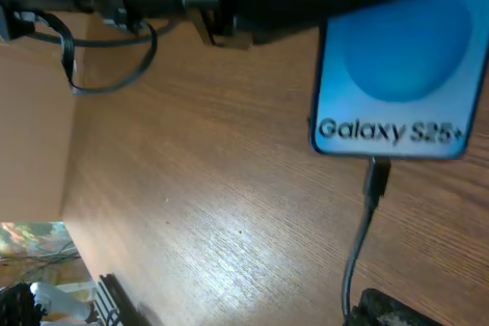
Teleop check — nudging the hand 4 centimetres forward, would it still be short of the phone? yes
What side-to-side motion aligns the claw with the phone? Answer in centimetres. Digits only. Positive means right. 9.6
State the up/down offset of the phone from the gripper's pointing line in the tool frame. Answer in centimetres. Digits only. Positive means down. -6.2
